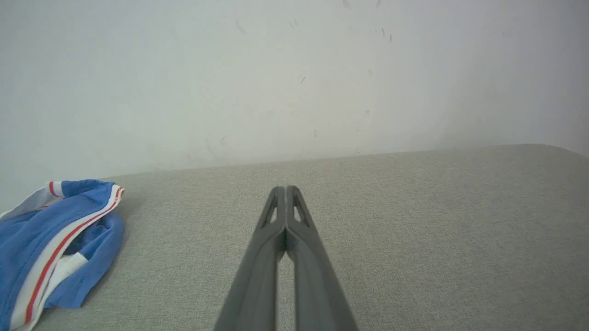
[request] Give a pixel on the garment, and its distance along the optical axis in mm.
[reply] (50, 243), 239 millimetres
